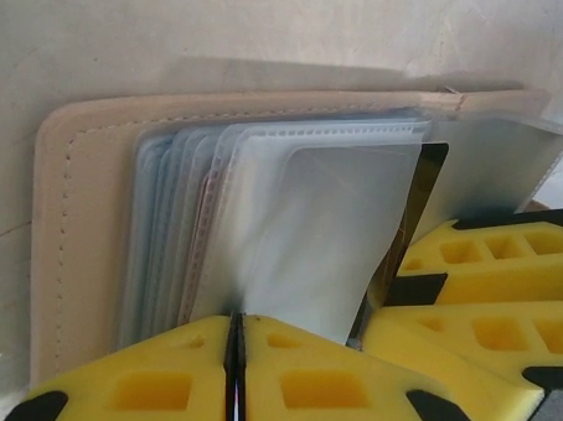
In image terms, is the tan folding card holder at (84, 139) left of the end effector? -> Yes.
